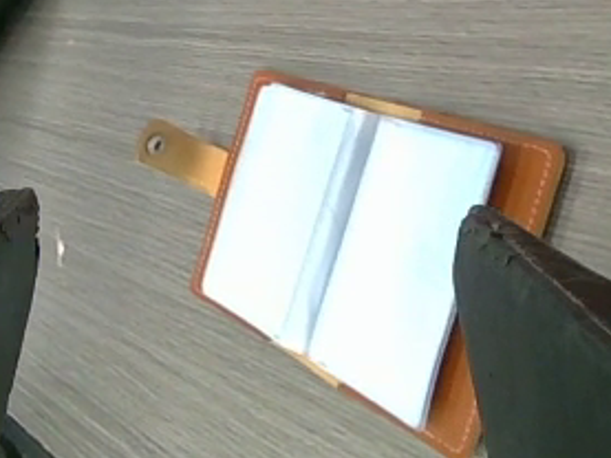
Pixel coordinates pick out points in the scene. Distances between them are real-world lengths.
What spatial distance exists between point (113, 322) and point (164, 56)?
0.137 m

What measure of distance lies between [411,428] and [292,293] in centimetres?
7.2

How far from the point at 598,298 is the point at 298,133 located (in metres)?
0.245

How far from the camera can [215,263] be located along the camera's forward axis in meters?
0.369

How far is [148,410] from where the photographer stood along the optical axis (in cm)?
40.5

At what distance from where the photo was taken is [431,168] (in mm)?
293

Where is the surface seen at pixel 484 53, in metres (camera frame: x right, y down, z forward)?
(0.062, -0.061, 0.298)

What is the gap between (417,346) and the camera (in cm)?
29.0

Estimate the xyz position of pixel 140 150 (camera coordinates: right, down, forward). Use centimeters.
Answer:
(-7.2, -3.4, 37.0)

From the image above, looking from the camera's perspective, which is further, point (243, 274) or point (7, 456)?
point (7, 456)

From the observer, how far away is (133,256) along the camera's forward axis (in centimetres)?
42.9

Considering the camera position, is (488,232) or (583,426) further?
(488,232)

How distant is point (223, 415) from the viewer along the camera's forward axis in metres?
0.368

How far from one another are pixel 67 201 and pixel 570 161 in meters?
0.303

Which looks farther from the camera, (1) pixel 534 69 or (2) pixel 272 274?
(2) pixel 272 274

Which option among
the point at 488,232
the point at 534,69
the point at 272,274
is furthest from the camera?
the point at 272,274

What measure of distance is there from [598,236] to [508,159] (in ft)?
0.119

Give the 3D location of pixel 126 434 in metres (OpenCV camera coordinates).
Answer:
(-0.084, 0.096, 0.415)

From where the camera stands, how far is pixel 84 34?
49.5cm

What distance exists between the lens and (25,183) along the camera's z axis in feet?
1.707

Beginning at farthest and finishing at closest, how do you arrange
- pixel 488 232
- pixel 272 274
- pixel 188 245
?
pixel 188 245
pixel 272 274
pixel 488 232

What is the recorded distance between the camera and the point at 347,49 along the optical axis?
34.3 centimetres

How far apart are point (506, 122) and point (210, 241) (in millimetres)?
148
